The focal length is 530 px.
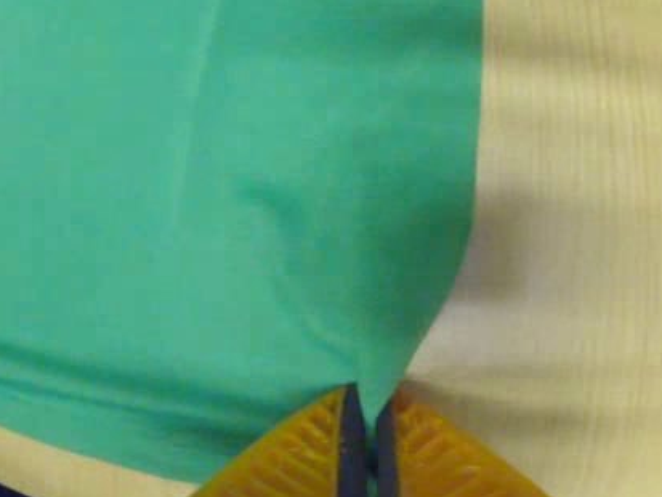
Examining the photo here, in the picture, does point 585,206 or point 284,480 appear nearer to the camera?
point 284,480

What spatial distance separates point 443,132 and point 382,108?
2.0cm

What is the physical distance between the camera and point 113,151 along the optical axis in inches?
6.23

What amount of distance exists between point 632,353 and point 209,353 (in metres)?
0.131

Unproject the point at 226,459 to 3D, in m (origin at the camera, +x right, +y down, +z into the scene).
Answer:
(-0.034, 0.078, 0.152)

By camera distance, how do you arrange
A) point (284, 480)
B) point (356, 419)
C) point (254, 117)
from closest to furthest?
1. point (284, 480)
2. point (356, 419)
3. point (254, 117)

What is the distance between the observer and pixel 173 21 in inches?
6.23

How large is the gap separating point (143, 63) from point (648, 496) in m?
0.248

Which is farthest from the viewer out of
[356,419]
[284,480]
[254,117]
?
[254,117]

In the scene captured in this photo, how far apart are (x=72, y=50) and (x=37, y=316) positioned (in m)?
0.110

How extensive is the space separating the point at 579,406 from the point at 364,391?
6.8cm

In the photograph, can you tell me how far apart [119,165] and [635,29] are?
0.613ft

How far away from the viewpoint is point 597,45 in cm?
14.5

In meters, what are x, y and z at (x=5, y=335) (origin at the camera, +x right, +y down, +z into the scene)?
(-0.118, 0.041, 0.159)

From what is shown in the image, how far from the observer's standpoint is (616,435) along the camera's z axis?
14.0 centimetres

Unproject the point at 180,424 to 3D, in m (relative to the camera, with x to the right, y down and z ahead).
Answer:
(-0.049, 0.066, 0.154)

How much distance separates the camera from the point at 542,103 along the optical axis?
14.7 cm

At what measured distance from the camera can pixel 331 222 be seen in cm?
15.2

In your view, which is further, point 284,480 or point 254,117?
point 254,117

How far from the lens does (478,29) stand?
149 mm

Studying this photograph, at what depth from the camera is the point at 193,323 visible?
0.154 metres

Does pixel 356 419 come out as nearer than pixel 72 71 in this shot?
Yes

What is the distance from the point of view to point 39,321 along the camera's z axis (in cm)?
15.8
